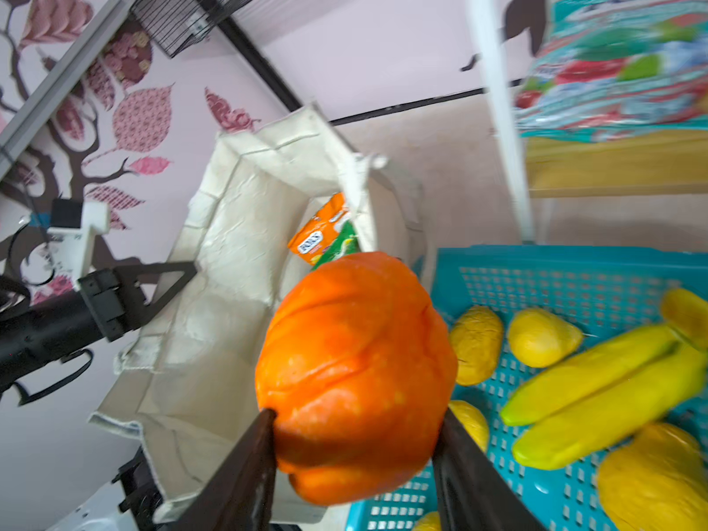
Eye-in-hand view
[request] Tell me whether pixel (298, 484) is closer to the camera than pixel (401, 100). Answer yes or no.
[reply] yes
[request] What's the depth of pixel (390, 105) in this frame? Tell me briefly.
[reply] The distance from the camera to pixel (390, 105) is 0.702 m.
[request] Which lies at the greater depth: pixel (585, 488) or pixel (257, 25)? Tell me briefly.
[reply] For pixel (585, 488) versus pixel (257, 25), the deeper object is pixel (257, 25).
